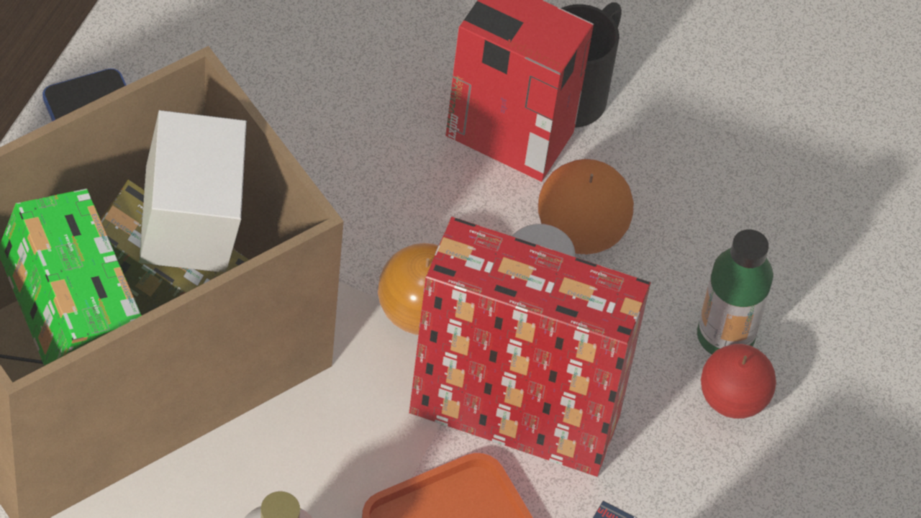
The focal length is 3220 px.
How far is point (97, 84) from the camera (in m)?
2.84
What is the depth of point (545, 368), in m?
2.56
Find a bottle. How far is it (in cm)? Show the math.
Pixel: (736, 293)
Edges: (708, 285), (766, 301)
Size in pixels = √((766 − 708)² + (301 − 285)²) = 60 px
Actual size ≈ 5.0 cm
Distance from the camera = focal length × actual size / size in pixels = 3220 × 5.0 / 60 = 268.3 cm
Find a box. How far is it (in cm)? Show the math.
Pixel: (193, 191)
Edges: (185, 267), (202, 116)
Size in pixels = √((202 − 185)² + (267 − 116)²) = 152 px
Actual size ≈ 12.2 cm
Distance from the camera = focal length × actual size / size in pixels = 3220 × 12.2 / 152 = 258.4 cm
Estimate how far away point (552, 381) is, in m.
2.57
